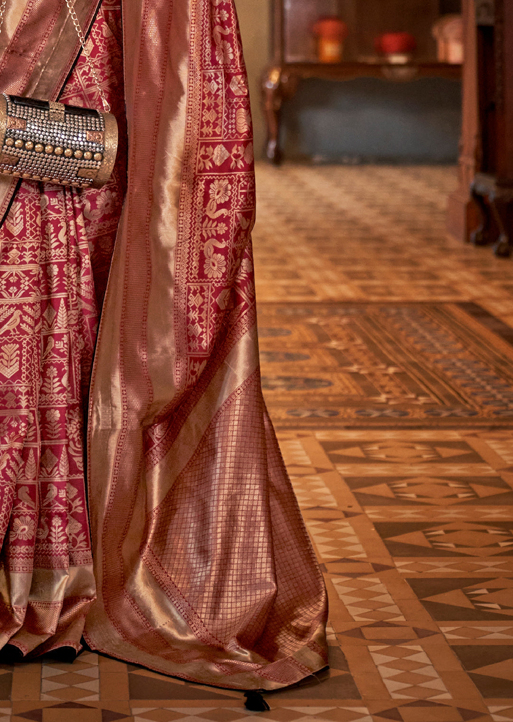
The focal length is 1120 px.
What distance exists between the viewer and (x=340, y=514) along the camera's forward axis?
9.23 feet

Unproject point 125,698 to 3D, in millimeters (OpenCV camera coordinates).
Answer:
(-216, 554, 1844)

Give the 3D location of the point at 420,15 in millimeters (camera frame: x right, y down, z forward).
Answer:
(1764, -3711, 12055)

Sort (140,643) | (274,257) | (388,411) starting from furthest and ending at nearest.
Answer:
(274,257)
(388,411)
(140,643)

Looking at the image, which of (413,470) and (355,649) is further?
(413,470)

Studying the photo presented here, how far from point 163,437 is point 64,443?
19 cm

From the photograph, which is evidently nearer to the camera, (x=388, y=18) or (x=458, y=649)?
(x=458, y=649)

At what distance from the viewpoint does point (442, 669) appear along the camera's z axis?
1.99 metres

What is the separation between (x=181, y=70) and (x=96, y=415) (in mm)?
626

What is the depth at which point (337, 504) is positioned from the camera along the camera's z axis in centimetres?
289

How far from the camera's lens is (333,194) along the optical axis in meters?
9.73

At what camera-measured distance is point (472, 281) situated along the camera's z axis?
20.0ft

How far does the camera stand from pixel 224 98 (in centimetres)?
200

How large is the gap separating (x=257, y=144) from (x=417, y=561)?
404 inches

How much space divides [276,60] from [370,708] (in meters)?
10.6

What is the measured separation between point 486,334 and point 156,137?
10.4 ft

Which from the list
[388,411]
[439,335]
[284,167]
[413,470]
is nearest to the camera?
[413,470]

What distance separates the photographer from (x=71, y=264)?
1995mm

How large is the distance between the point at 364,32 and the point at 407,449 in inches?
374

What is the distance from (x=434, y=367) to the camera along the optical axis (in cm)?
439

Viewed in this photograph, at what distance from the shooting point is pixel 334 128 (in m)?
12.4

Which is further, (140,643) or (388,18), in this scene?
(388,18)

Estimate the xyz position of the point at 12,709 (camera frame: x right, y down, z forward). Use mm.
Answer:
(-391, 558, 1795)
